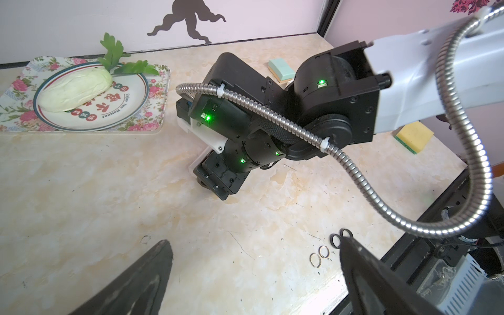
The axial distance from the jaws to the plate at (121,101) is 336 mm.
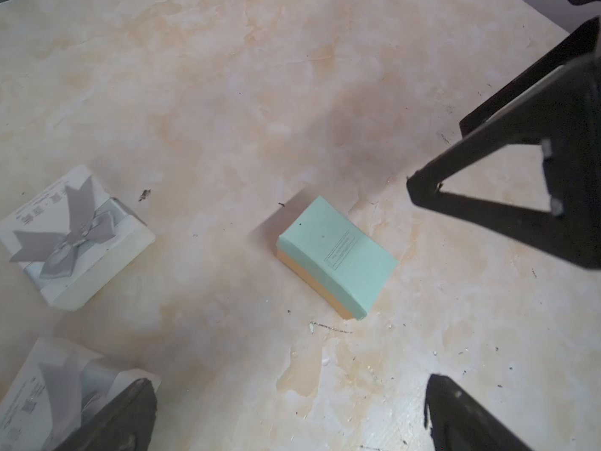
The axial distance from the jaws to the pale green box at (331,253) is 117 mm.
